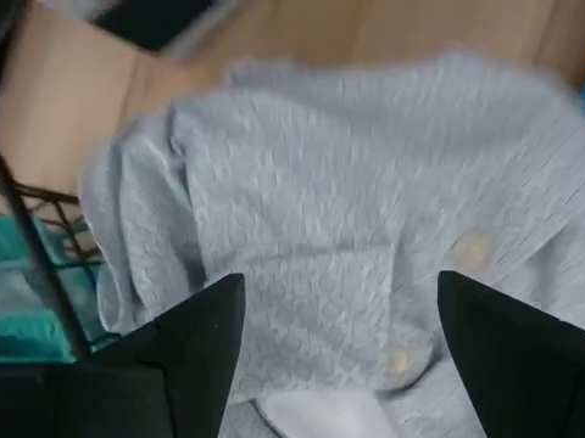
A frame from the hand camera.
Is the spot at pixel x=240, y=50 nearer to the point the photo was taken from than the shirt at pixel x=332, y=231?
no
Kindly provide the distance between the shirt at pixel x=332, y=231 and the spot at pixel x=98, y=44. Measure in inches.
8.6
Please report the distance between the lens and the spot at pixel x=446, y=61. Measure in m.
0.157
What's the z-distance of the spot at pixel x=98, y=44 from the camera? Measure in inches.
10.4
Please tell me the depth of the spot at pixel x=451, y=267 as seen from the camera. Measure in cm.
14.9
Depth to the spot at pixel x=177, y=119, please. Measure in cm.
16.1
